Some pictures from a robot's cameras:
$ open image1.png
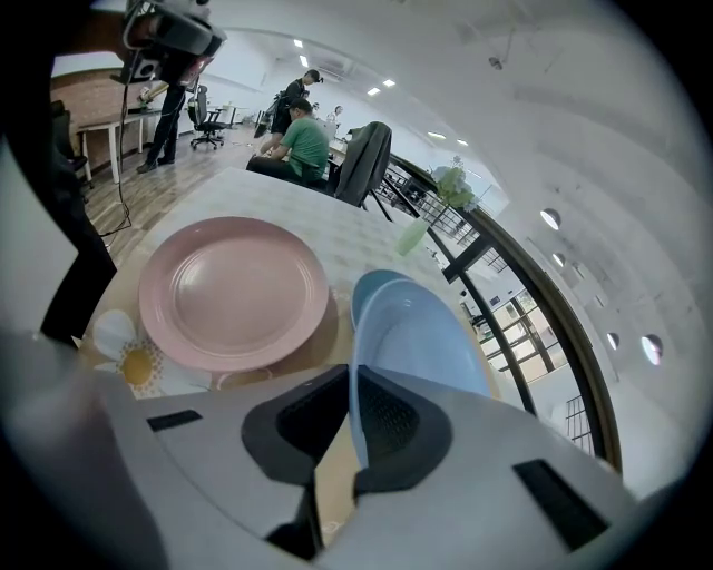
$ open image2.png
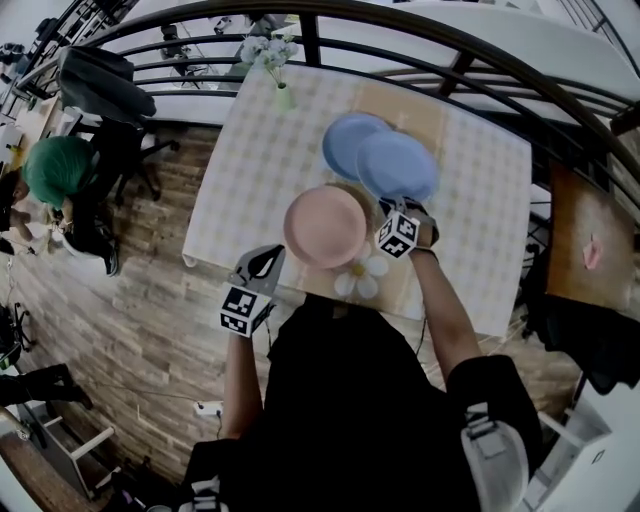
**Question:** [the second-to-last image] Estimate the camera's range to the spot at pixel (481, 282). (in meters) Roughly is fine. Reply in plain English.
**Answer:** About 4.3 m.

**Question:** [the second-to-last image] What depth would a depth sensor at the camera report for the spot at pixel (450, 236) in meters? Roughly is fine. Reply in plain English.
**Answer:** Close to 4.2 m.

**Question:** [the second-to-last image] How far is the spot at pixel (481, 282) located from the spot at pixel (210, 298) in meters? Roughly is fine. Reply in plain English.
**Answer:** 5.7 m or so.

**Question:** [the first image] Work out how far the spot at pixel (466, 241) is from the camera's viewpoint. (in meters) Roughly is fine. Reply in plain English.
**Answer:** Around 4.1 m.

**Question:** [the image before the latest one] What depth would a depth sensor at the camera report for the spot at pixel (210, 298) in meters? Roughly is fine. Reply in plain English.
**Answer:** Roughly 0.2 m from the viewpoint.

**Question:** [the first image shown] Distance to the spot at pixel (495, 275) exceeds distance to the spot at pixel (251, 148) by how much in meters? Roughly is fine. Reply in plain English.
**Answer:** It's 1.5 m farther away.

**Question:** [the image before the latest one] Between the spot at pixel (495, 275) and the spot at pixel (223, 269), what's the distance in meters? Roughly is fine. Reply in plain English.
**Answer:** They're about 5.8 m apart.

